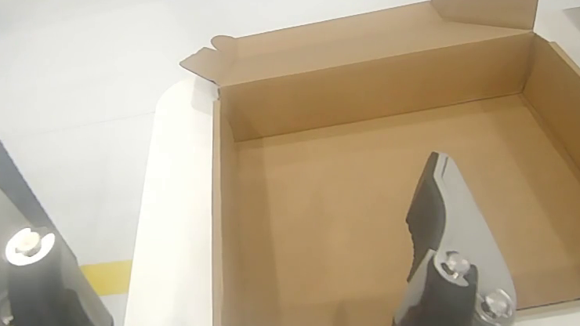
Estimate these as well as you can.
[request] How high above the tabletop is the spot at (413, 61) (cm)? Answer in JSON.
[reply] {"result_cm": 5.5}
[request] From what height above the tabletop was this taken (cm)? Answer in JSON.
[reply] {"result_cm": 31.9}
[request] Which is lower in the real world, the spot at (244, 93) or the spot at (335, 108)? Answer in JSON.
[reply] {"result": "spot at (335, 108)"}
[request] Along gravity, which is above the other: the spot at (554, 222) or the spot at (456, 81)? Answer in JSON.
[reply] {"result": "spot at (456, 81)"}
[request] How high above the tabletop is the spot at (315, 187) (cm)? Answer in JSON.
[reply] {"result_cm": 0.0}
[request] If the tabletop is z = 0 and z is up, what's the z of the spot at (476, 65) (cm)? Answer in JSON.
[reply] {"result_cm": 4.1}
